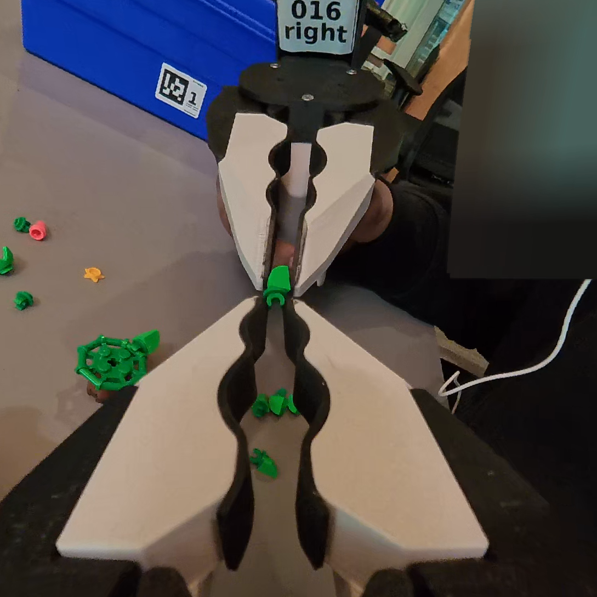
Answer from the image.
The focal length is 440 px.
Measured from the camera, is the spot at (61, 275) farther than the spot at (505, 347)?
no
please estimate depth for the spot at (238, 334)
11.1 cm
From where this photo was taken, how far away is the spot at (101, 438)?
7.8 cm
Who is nearer to the camera, the spot at (195, 250) or the spot at (141, 103)?
the spot at (195, 250)
What is the distance between the camera and the spot at (29, 412)?
16.7 cm
Estimate the real-world distance between the spot at (505, 347) and the spot at (195, 250).
21.1 cm
Calculate the distance from the spot at (29, 412) to the spot at (61, 275).
8.5 cm
